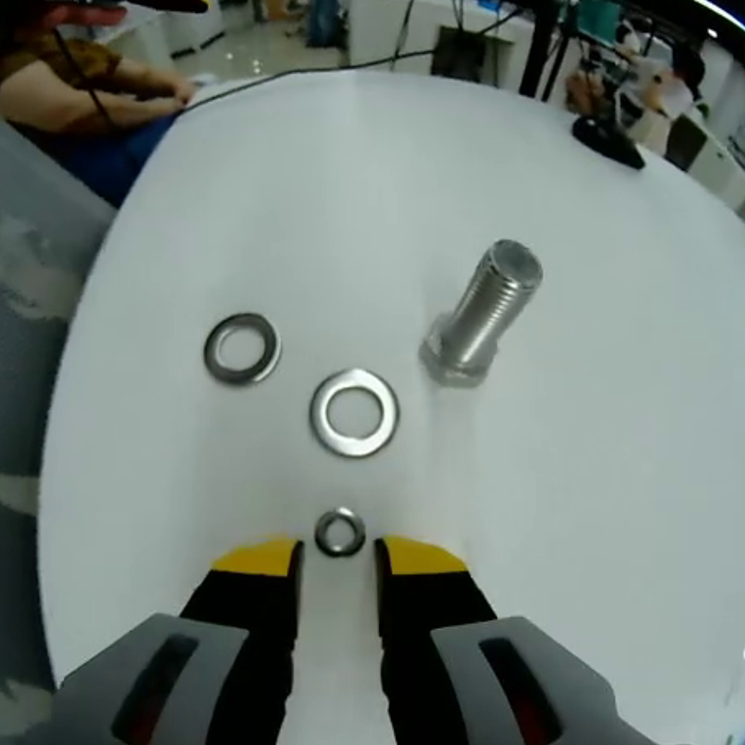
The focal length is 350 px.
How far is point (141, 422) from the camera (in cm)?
14.2
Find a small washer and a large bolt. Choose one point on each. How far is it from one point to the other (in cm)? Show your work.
Small washer: pixel (351, 379), depth ≈ 14.3 cm
Large bolt: pixel (457, 351), depth ≈ 12.6 cm
Offset in the image plane ≈ 4.1 cm
Depth offset = 14.3 - 12.6 = 1.7 cm
Total distance = sqrt(offset in the image plane^2 + depth offset^2) = sqrt(4.1^2 + 1.7^2) = 4.4 cm
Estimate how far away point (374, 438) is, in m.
0.13
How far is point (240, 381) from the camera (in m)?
0.14
